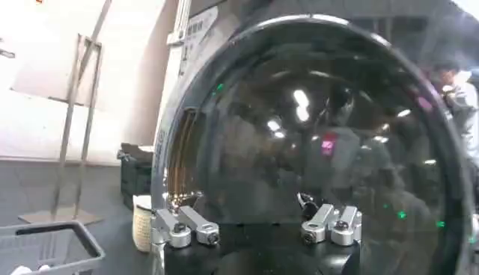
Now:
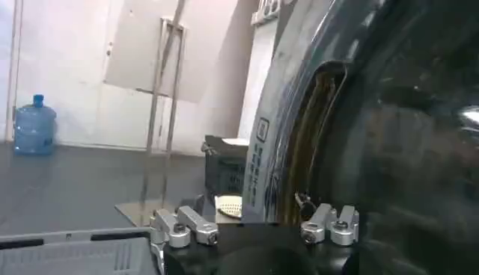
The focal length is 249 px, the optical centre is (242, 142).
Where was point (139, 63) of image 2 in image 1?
[54, 73]
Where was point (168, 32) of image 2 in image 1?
[85, 46]
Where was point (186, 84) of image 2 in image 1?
[104, 95]
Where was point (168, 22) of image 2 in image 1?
[87, 38]
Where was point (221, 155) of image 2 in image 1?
[138, 161]
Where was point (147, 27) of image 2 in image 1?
[64, 40]
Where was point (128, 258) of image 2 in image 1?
[53, 249]
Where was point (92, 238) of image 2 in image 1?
[17, 232]
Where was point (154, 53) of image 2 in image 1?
[71, 65]
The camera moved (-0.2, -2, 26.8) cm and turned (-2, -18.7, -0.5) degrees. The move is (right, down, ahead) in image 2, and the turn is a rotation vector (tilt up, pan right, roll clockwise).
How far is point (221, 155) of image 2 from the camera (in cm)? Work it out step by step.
In image 1: (138, 161)
Lens distortion: small
Corrected for the turn = (138, 161) rotated by (2, 18.7, 0.5) degrees = (225, 151)
Parallax in x = 225 - 221 = 4 px, too small to triangulate
Estimated depth ≈ 130.4 cm
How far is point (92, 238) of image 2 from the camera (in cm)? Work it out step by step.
In image 1: (17, 232)
Lens distortion: small
Corrected for the turn = (17, 232) rotated by (2, 18.7, 0.5) degrees = (135, 205)
Parallax in x = 135 - 92 = 43 px
Pixels from centre = 135 - 242 = -107 px
Depth = (focal length * move right - pixels from centre * move ahead) / parallax = (249 * (-0.2) - (-107) * 26.8) / 43 = (-49.8 - (-2867.6)) / 43 = 2817.8 / 43 = 65.5 cm
